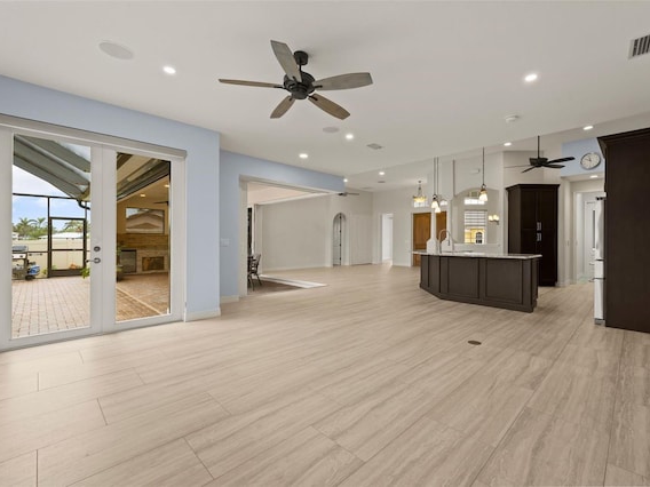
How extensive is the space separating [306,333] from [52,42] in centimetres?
392

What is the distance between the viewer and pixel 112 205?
4.24 meters

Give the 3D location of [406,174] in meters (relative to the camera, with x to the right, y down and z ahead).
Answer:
(2.78, -2.32, 10.12)

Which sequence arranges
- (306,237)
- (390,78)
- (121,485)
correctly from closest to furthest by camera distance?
(121,485) < (390,78) < (306,237)

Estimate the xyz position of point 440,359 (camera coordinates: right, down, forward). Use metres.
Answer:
(1.18, 1.19, 3.05)

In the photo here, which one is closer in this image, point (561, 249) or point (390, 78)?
point (390, 78)

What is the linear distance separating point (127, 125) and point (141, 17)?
210 centimetres

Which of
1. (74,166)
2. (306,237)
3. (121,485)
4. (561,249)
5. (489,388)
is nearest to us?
(121,485)

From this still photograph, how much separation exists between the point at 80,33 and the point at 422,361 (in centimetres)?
433

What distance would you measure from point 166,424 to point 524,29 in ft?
13.5

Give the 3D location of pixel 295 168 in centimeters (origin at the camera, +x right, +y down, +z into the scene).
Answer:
(-69, -184, 755)

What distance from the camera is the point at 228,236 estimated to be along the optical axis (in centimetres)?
632

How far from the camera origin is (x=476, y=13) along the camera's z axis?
92.0 inches

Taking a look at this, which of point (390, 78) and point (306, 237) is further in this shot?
point (306, 237)

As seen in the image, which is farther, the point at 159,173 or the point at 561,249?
the point at 561,249

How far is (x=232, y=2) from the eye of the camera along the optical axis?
92.6 inches

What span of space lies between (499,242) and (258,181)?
6.66 meters

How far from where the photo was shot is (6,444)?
6.43 feet

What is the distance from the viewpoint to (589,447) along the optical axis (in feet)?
5.66

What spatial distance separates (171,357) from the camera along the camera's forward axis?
3.33 metres

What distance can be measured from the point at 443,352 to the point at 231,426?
2241 mm

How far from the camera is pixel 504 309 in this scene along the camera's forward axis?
5.16 meters

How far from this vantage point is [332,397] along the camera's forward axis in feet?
7.82
